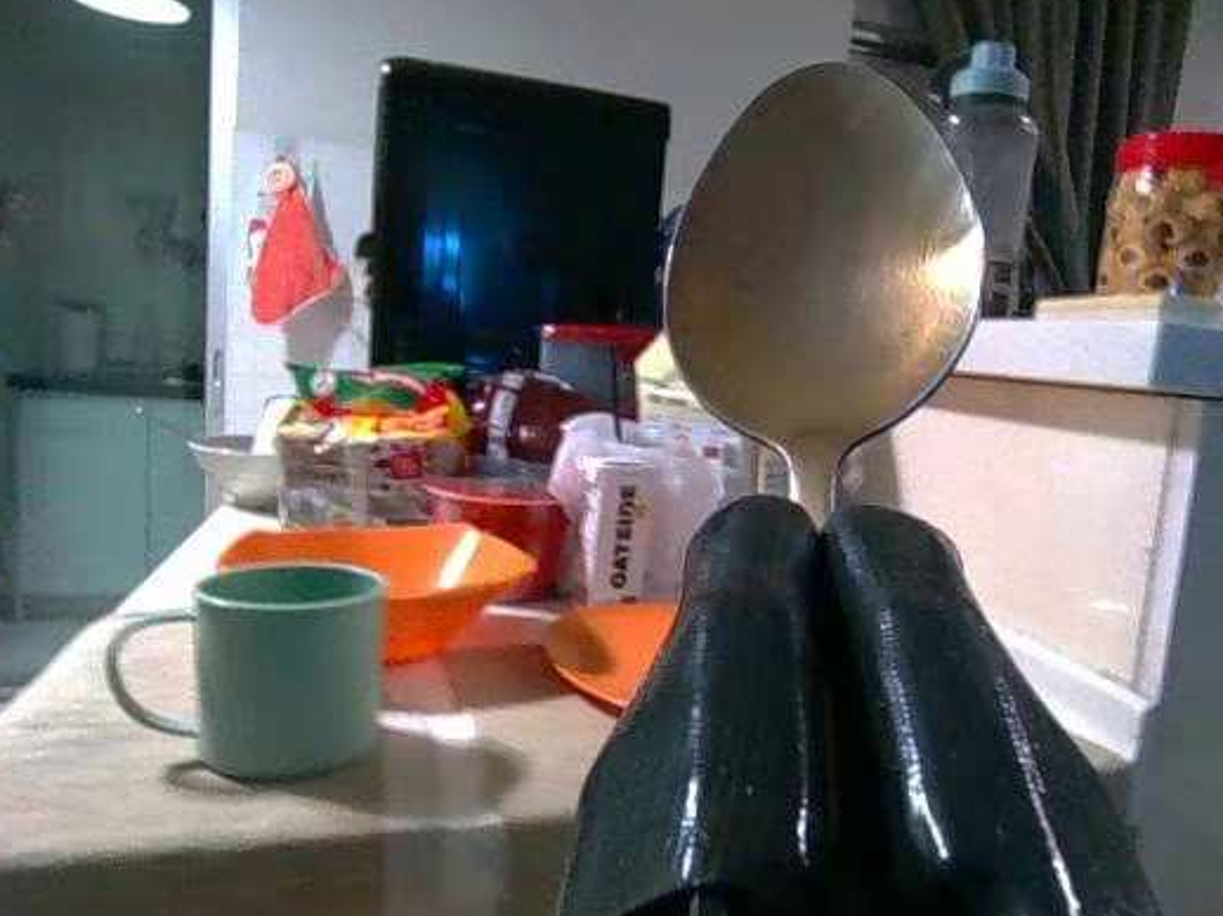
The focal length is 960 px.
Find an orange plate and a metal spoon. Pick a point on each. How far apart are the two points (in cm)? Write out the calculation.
Orange plate: pixel (442, 593), depth ≈ 53.1 cm
Metal spoon: pixel (827, 251), depth ≈ 13.2 cm
Offset across the image ≈ 20.2 cm
Depth offset = 53.1 - 13.2 = 39.9 cm
Total distance = √(offset across the image² + depth offset²) = √(20.2² + 39.9²) = 44.7 cm
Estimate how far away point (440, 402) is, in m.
0.805
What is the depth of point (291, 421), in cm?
76.6
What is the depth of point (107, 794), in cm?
38.4
